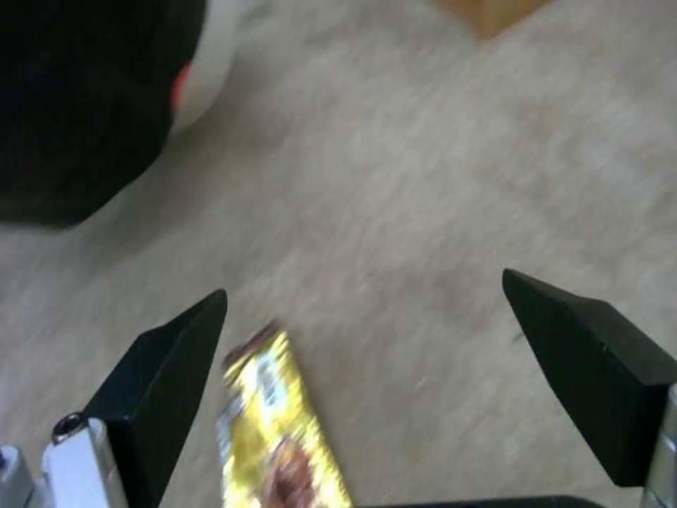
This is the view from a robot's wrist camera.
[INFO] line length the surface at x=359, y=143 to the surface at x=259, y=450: 28.2 centimeters
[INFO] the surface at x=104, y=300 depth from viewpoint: 33.0 centimeters
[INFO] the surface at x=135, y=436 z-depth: 7.4 centimeters
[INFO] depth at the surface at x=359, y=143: 42.0 centimeters
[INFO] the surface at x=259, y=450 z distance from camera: 23.7 centimeters
